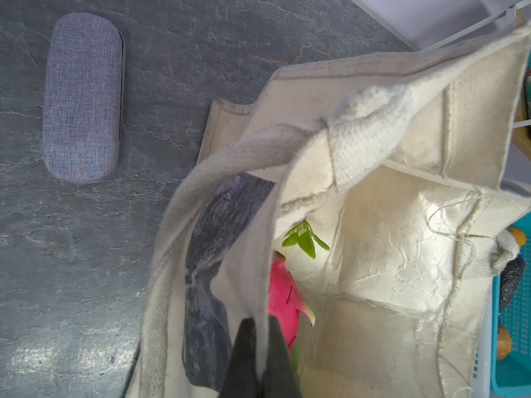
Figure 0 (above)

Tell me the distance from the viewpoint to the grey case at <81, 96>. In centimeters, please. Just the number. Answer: 23.1
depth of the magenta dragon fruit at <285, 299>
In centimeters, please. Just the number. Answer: 20.8
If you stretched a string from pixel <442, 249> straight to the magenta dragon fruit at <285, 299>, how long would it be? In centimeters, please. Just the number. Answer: 15.6
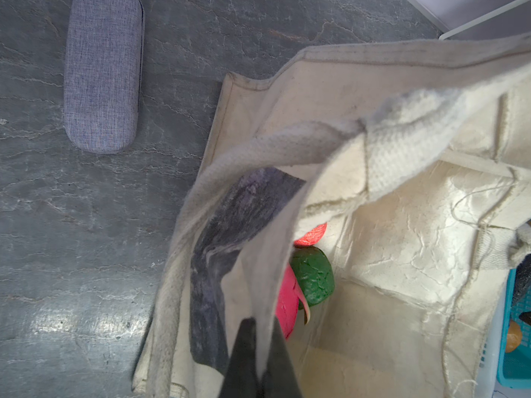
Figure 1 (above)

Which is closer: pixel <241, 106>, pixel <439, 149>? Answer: pixel <439, 149>
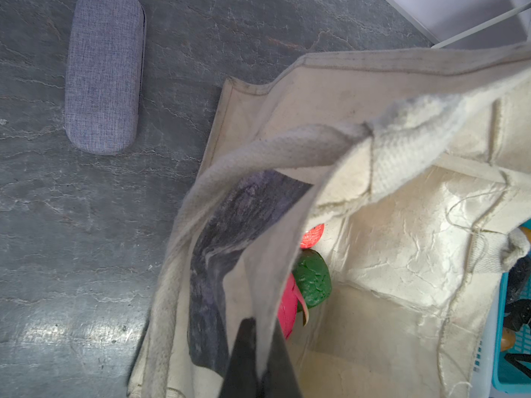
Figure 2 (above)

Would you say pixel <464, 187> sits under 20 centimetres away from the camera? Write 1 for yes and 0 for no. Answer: 0
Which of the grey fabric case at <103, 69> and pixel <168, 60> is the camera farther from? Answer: pixel <168, 60>
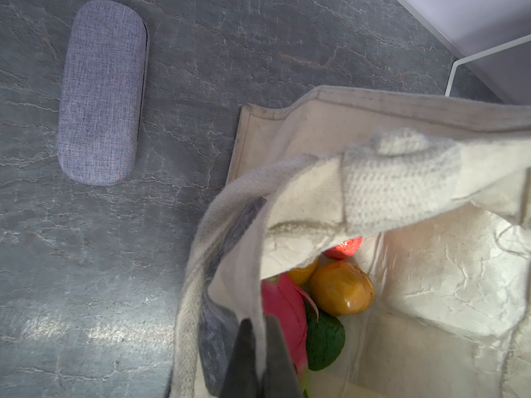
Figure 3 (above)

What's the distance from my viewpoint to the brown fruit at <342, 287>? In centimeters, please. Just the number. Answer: 26.7
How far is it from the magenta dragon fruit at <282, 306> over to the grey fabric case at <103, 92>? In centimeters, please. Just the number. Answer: 24.1
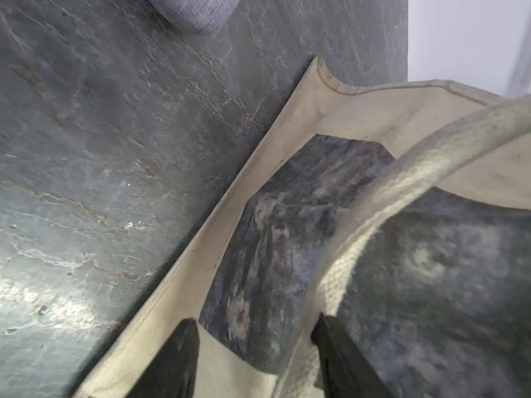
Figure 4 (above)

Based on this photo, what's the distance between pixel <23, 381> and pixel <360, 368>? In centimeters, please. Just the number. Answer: 20.0
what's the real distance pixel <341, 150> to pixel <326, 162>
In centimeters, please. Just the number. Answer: 1.6
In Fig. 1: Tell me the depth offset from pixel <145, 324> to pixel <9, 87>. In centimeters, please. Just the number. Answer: -6.4
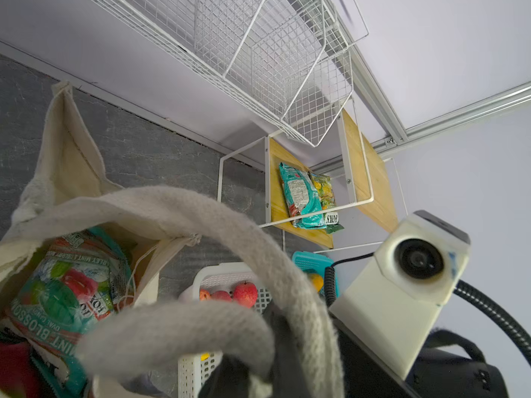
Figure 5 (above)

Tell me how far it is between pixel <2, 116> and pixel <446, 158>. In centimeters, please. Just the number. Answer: 94.4
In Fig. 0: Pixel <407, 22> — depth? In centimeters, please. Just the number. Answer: 54.2
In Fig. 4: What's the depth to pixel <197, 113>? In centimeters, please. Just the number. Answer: 18.7
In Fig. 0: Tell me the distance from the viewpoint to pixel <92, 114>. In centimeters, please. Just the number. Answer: 23.2
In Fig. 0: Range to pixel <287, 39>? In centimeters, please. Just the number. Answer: 39.2
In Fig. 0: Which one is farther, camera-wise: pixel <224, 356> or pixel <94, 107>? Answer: pixel <94, 107>
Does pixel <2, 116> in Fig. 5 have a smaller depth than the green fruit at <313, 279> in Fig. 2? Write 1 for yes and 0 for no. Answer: 0
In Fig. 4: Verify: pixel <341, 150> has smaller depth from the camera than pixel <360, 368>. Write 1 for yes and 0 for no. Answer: 0
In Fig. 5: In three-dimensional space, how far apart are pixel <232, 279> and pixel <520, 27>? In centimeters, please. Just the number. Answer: 69.5
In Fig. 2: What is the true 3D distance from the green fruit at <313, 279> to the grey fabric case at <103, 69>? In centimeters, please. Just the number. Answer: 29.3
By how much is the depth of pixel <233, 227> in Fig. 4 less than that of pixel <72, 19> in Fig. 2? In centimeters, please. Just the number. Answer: 3.8
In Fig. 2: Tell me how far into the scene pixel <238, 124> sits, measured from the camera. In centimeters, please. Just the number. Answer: 32.8
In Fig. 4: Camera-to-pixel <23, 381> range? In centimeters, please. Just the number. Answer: 15.1
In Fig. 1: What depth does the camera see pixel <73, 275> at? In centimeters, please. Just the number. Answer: 25.4
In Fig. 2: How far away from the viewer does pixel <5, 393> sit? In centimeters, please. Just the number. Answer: 23.0
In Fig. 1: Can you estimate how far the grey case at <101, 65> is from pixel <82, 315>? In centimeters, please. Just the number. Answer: 23.7
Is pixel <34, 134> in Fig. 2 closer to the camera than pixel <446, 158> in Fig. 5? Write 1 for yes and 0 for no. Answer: 1
